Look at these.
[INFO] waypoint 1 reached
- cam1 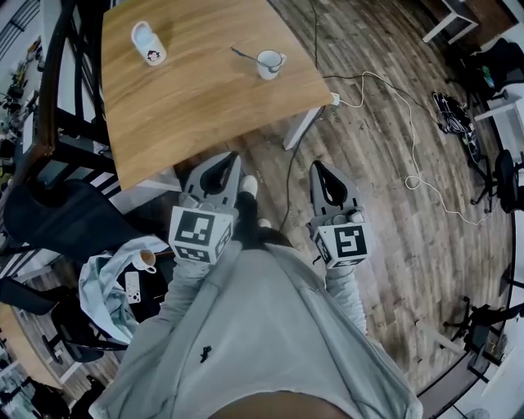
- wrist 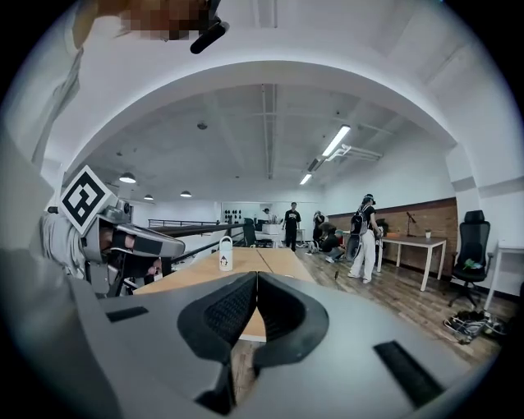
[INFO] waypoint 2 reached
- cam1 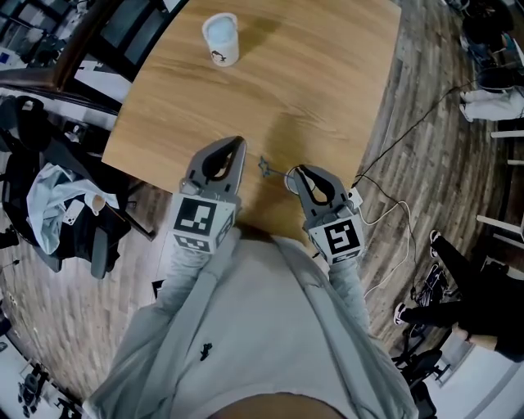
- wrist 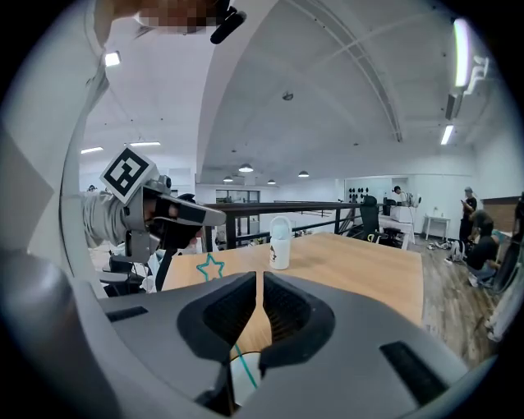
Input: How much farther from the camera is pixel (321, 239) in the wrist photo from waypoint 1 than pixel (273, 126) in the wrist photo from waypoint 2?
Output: 0.80 metres
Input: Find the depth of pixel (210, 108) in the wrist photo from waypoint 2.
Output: 1.16 metres
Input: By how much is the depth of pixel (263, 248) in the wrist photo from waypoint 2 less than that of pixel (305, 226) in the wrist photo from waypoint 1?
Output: 4.65 metres
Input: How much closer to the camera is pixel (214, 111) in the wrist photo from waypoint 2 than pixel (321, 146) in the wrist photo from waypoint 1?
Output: 2.16 metres
